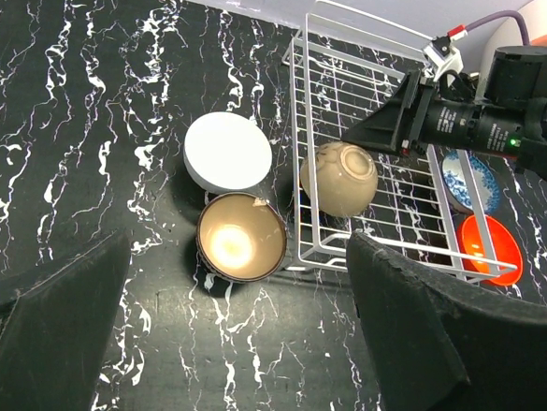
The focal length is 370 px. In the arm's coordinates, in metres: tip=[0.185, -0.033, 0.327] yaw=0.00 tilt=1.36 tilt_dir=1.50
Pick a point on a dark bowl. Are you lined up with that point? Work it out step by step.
Dark bowl: pixel (240, 237)
Going straight down, the gripper lands at: (152, 325)
Error right in the image ≈ 0.100 m
Error up in the image ≈ 0.113 m
Image right, in the arm's axes = (cos(yaw), sin(yaw)) = (cos(0.00), sin(0.00)) = (1.000, 0.000)
Image up, in the arm's axes = (-sin(yaw), cos(yaw)) = (0.000, 1.000)
Move = error right · image right + error up · image up = 0.100 · (1.000, 0.000) + 0.113 · (0.000, 1.000) = (0.100, 0.113) m
Target = tip + move = (0.185, -0.033) + (0.100, 0.113) = (0.285, 0.080) m
Distance to move = √(0.100² + 0.113²) = 0.151 m
Lined up (within 0.02 m)? 0.151 ≥ 0.02, so no
